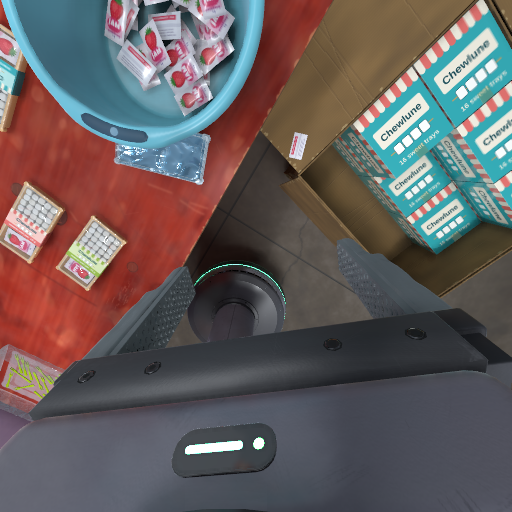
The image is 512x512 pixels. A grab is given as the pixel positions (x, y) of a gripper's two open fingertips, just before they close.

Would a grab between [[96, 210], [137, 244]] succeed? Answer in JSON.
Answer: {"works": false, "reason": "off_balance"}

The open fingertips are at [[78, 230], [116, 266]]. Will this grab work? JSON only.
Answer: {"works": true}

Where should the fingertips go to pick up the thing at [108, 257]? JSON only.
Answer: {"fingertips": [[73, 237], [114, 268]]}

